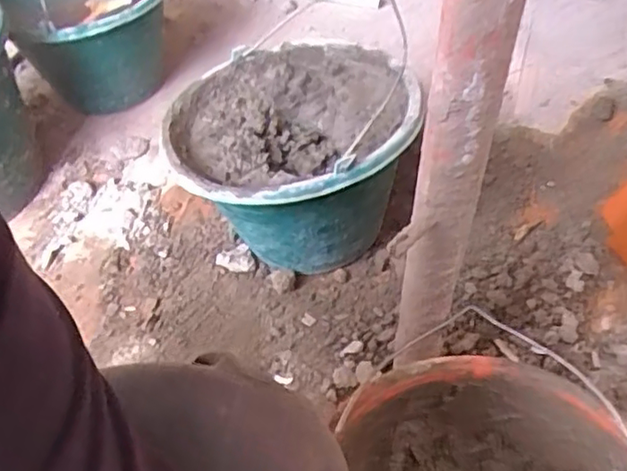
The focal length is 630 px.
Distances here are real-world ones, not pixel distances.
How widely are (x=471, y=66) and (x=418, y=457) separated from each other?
28.8 centimetres

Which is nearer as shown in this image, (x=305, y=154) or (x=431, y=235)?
(x=431, y=235)

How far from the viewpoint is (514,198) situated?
0.792 metres

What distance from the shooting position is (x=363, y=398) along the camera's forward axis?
44.2cm

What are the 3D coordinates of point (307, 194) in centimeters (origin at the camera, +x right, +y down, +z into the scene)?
(-0.6, -3.7, 57.0)

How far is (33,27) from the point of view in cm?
81.7

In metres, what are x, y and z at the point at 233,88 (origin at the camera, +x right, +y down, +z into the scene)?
(-0.092, -0.169, 0.727)

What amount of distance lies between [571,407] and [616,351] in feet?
0.782

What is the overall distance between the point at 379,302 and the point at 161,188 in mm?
347

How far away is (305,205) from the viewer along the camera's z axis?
0.611m

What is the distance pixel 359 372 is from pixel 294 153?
24.3 cm

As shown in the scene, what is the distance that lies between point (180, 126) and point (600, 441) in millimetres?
500

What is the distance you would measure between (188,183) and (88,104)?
461 millimetres

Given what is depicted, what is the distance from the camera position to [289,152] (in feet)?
2.276

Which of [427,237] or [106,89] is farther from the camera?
[106,89]

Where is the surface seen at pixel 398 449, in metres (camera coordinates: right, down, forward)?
(0.063, 0.160, 0.471)

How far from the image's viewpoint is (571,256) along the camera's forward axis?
699 millimetres

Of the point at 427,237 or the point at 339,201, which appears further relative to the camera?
the point at 339,201

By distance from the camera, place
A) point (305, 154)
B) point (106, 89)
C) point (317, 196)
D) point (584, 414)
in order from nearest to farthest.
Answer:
point (584, 414) < point (317, 196) < point (305, 154) < point (106, 89)

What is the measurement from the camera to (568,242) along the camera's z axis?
0.711 m

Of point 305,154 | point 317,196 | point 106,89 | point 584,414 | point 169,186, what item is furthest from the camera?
point 106,89

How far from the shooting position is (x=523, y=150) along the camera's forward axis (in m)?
0.834

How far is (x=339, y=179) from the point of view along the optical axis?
571 millimetres
